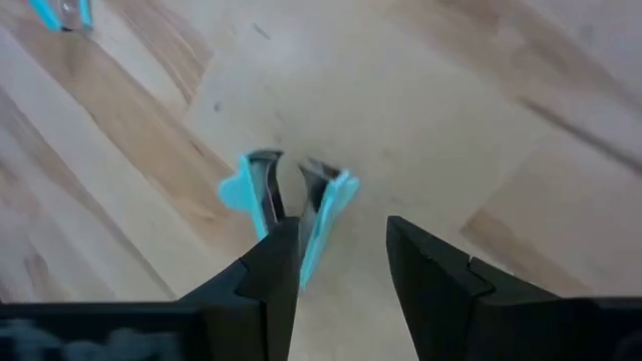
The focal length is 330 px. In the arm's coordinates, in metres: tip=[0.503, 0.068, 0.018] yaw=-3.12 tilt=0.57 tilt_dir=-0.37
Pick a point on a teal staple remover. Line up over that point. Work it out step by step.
Teal staple remover: at (320, 224)
Spot straight below the gripper: (373, 219)
Error right in the image ~ -0.019 m
Error up in the image ~ -0.003 m
Image right, in the arm's axes = (cos(yaw), sin(yaw)) = (cos(-3.12), sin(-3.12)) = (-1.000, -0.022)
Image up, in the arm's axes = (-sin(yaw), cos(yaw)) = (0.022, -1.000)
Move = error right * image right + error up * image up = -0.019 * (-1.000, -0.022) + (-0.003) * (0.022, -1.000) = (0.019, 0.003) m
New position = tip + move = (0.503, 0.068) + (0.019, 0.003) = (0.522, 0.071) m
Distance to move = sqrt(0.019**2 + 0.003**2) = 0.019 m
Lined up already (within 0.02 m)? 0.019 < 0.02, so yes
